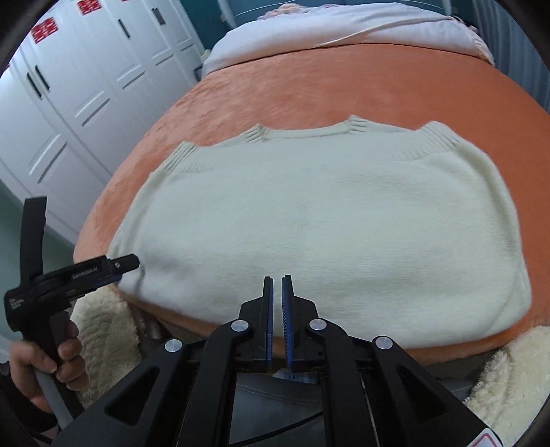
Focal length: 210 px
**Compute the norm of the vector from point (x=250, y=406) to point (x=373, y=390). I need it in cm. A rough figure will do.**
17 cm

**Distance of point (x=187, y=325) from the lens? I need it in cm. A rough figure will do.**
17 cm

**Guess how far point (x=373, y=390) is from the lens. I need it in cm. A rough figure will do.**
5 cm

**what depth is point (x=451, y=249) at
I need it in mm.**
116 mm

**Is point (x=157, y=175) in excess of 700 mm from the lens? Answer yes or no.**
no

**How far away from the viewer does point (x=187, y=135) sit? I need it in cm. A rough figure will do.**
42 cm

